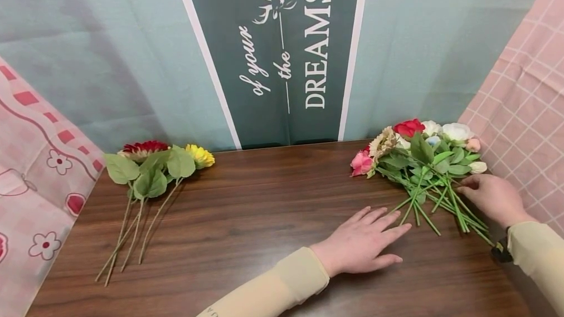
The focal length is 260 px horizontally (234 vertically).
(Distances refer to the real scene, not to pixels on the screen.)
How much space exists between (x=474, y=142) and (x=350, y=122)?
0.33 m

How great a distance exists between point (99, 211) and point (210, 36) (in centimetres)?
50.1

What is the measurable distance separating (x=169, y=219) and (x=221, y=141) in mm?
256

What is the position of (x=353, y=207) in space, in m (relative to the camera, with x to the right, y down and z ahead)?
(0.163, 0.124, 0.568)

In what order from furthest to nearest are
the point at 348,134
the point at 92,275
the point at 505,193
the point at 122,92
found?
1. the point at 348,134
2. the point at 122,92
3. the point at 92,275
4. the point at 505,193

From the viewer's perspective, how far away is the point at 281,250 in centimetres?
52.2

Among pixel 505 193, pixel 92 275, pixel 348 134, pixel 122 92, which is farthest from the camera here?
pixel 348 134

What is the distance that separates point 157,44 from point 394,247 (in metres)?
0.64

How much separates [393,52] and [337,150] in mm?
305

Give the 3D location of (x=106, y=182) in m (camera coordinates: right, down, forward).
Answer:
(-0.437, 0.068, 0.676)

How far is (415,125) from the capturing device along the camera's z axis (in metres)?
0.64

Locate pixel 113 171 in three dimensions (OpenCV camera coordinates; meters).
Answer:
(-0.405, 0.034, 0.651)

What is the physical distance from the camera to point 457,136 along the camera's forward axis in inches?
25.77

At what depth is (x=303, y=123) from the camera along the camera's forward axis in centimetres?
68.6

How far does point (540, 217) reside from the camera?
50.6cm

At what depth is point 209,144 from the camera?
732mm

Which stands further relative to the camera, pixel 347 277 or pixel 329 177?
pixel 329 177

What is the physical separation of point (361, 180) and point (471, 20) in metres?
0.43

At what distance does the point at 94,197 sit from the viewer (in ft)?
2.13

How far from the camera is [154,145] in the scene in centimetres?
61.2

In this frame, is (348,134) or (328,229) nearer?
(328,229)

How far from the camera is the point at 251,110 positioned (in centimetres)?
65.5

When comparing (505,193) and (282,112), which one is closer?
(505,193)
